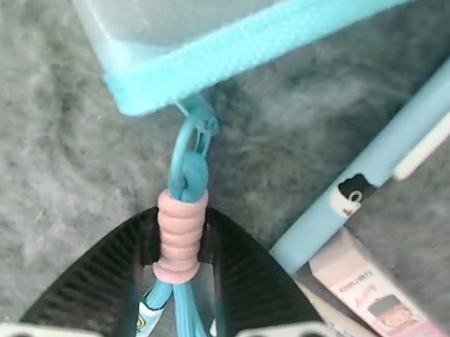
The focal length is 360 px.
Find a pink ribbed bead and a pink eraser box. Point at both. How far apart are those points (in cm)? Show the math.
Pink ribbed bead: pixel (180, 239), depth ≈ 11.0 cm
Pink eraser box: pixel (374, 291), depth ≈ 11.4 cm
Offset in the image plane ≈ 6.3 cm
Depth offset = 11.4 - 11.0 = 0.4 cm
Total distance = √(offset in the image plane² + depth offset²) = √(6.3² + 0.4²) = 6.3 cm
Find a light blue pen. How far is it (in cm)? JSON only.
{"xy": [387, 158], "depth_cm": 10.1}
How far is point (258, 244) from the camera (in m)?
0.106
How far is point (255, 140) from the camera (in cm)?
10.8
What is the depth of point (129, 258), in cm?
9.9
